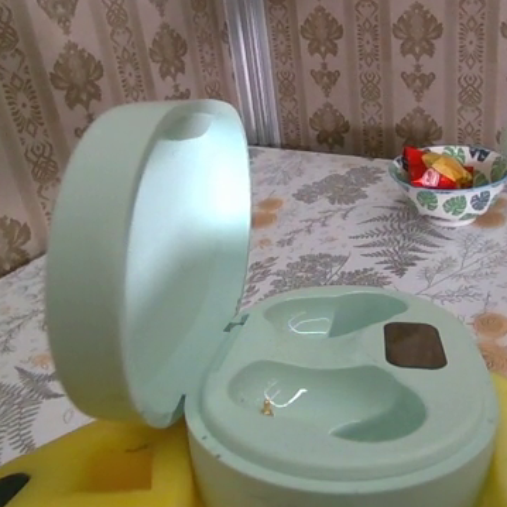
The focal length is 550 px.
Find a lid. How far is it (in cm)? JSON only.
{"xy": [151, 219], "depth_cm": 7.5}
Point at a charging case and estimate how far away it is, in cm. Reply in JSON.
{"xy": [336, 407], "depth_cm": 6.8}
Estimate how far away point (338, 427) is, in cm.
6.6
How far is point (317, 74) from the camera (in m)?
0.804
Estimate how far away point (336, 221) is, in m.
0.583
